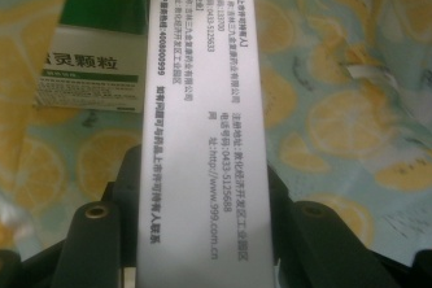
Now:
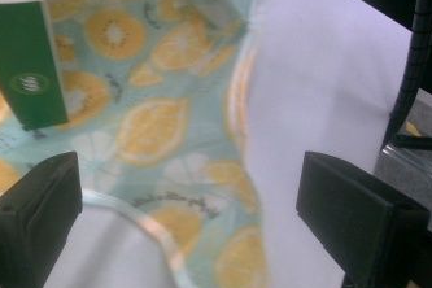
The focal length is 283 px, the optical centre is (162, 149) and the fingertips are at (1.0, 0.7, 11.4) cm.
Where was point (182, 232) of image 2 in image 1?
out of view
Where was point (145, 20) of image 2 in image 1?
[296, 80]
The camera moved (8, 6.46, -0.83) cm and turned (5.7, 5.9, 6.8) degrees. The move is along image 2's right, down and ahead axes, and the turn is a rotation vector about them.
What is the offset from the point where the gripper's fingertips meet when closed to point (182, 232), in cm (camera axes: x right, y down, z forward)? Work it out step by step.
Same point in image 1: out of view, so can't triangulate
Depth by eye ≈ 16.4 cm
Right of the camera = (x − centre x) × depth ÷ focal length = (182 − 162) × 16.4 ÷ 283 = 1.2 cm
Down from the camera = (y − centre y) × depth ÷ focal length = (232 − 149) × 16.4 ÷ 283 = 4.8 cm
From the fingertips = (right, down, depth) − fingertips = (1.2, 4.8, 16.4) − (1.0, 0.7, 11.4) = (0.2, 4.1, 5.0) cm
Between the fingers? no
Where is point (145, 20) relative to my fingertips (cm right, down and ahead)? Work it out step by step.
Same point in image 1: (296, 80)
Lens distortion: small
Corrected for the turn = (296, 80) rotated by (-5.7, -5.9, -6.8) degrees = (253, 99)
Disparity in x = 253 − 145 = 108 px
Pixels from centre = 253 − 162 = 91 px
Depth = (focal length × move right − pixels from centre × move ahead) ÷ disparity = (283 × 8 − 91 × (-0.83)) ÷ 108 = (2264 − (-75.53)) ÷ 108 = 2339.53 ÷ 108 = 21.7 cm
Right of the camera = (x − centre x) × depth ÷ focal length = (145 − 162) × 21.7 ÷ 283 = -1.3 cm
Down from the camera = (y − centre y) × depth ÷ focal length = (20 − 149) × 21.7 ÷ 283 = -9.9 cm
From the fingertips = (right, down, depth) − fingertips = (-1.3, -9.9, 21.7) − (1.0, 0.7, 11.4) = (-2.3, -10.6, 10.3) cm
Between the fingers? no
